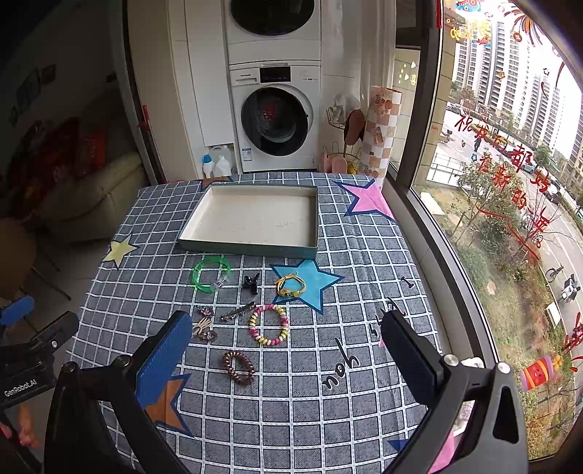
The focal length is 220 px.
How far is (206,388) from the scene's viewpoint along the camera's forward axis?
0.28m

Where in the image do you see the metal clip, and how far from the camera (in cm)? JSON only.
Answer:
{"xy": [238, 312], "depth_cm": 36.0}

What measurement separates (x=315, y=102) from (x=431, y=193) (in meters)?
0.94

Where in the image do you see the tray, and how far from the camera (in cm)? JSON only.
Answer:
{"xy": [233, 249], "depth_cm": 43.5}

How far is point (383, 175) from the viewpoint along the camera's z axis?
1.19m

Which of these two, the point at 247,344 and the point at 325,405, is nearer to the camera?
the point at 325,405

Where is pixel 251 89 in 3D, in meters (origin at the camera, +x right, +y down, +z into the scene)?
(-0.223, -1.033, 1.180)

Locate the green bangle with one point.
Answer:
(211, 274)

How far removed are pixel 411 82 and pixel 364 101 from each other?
0.37 meters

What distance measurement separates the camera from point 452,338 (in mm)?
767

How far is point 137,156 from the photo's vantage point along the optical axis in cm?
117.2

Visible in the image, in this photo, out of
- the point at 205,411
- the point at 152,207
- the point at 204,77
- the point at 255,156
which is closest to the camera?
the point at 205,411

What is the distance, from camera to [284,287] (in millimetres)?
395

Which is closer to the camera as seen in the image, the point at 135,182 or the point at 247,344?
the point at 247,344

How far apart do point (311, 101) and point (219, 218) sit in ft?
3.99

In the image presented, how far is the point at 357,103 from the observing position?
3.812 ft

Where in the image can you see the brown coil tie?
[239, 366]

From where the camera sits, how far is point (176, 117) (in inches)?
40.24

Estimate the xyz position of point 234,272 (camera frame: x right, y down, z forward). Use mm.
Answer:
(-98, 45, 418)

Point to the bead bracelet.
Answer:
[269,325]

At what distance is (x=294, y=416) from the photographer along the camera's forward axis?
25.0cm

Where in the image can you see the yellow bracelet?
(290, 284)

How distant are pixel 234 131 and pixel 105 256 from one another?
1.31 metres
